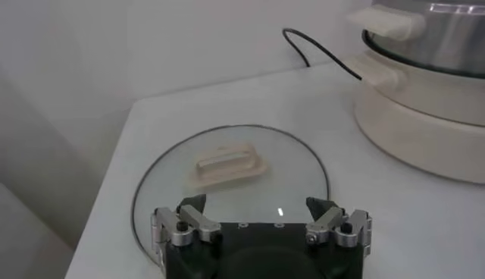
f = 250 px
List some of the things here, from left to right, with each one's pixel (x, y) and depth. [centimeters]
glass pot lid: [246, 173]; 33.2 cm
black power cord: [285, 31]; 54.0 cm

